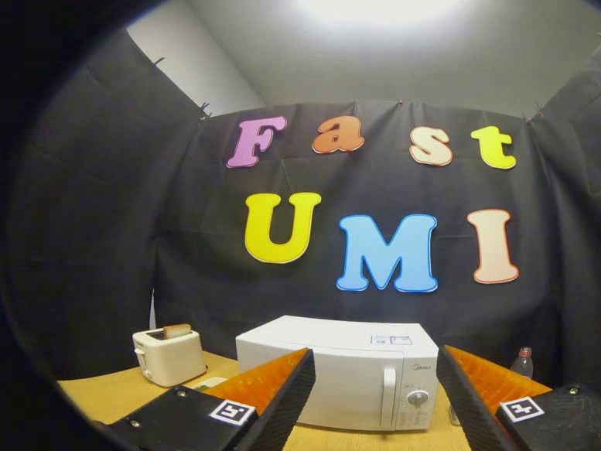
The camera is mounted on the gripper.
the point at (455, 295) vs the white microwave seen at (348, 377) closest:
The white microwave seen at (348, 377)
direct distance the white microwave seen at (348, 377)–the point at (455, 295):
20 in
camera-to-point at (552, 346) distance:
15 in
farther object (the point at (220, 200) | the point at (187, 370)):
The point at (220, 200)
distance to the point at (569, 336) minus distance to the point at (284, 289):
-22 in
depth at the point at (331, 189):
37 in
